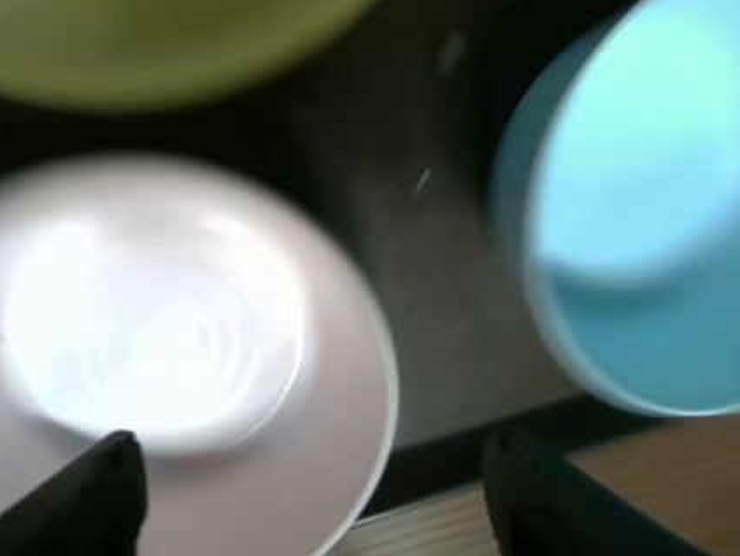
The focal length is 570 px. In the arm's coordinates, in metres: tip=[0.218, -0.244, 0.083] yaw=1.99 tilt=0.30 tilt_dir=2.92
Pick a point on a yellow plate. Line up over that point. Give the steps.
Yellow plate: at (88, 25)
Spot straight below the gripper: (260, 317)
Error right in the picture ≈ -0.044 m
Error up in the picture ≈ 0.081 m
Picture right, in the arm's axes = (cos(yaw), sin(yaw)) = (cos(1.99), sin(1.99)) = (-0.407, 0.913)
Picture up, in the arm's axes = (-sin(yaw), cos(yaw)) = (-0.913, -0.407)
Move = error right × picture right + error up × picture up = -0.044 × (-0.407, 0.913) + 0.081 × (-0.913, -0.407) = (-0.056, -0.073) m
Goal = tip + move = (0.218, -0.244) + (-0.056, -0.073) = (0.162, -0.317) m
Distance to move = √((-0.056)² + (-0.073)²) = 0.092 m
Lined up before the move (within 0.02 m)? 0.092 ≥ 0.02, so no
